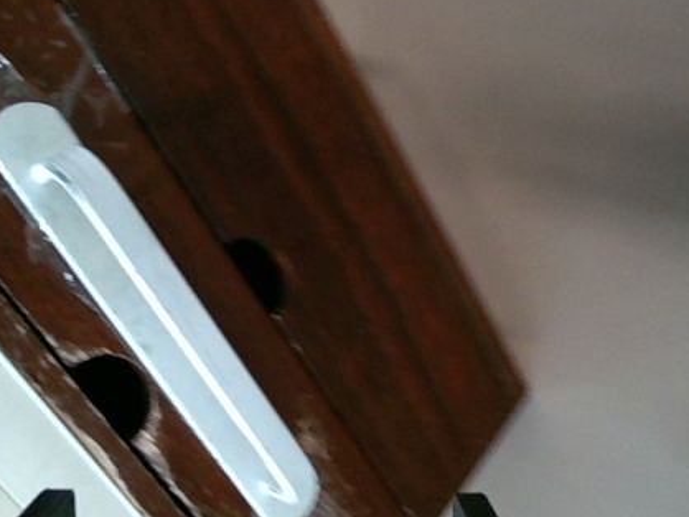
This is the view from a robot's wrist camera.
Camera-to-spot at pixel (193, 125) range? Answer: 11.1 inches
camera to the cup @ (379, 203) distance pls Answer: I don't see the cup anywhere in the frame.
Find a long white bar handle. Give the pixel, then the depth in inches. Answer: (147, 313), 10.0 inches
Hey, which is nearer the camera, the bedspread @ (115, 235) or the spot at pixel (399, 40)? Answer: I can't see the bedspread here.
